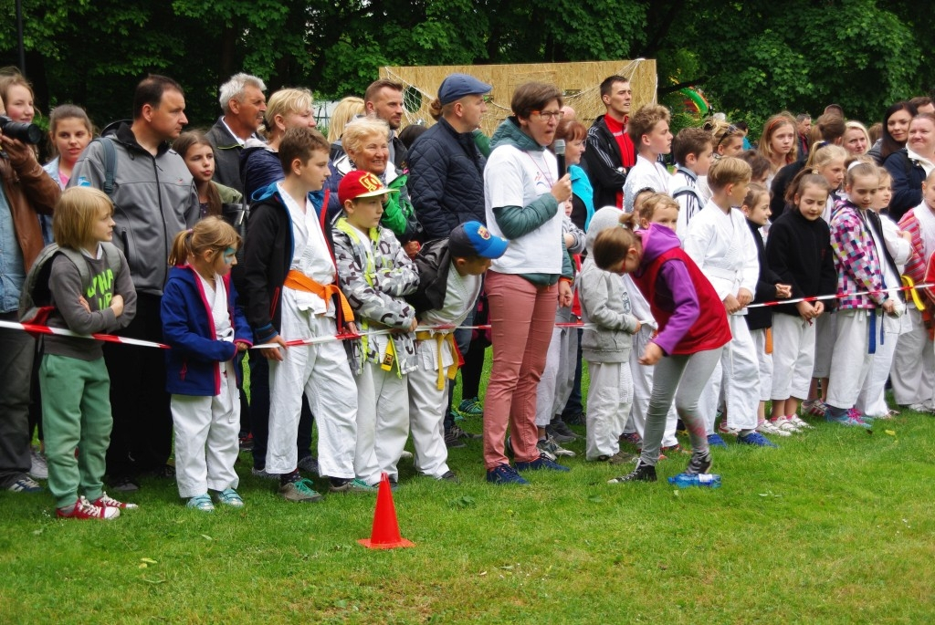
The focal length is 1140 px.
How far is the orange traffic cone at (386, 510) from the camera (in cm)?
582.8
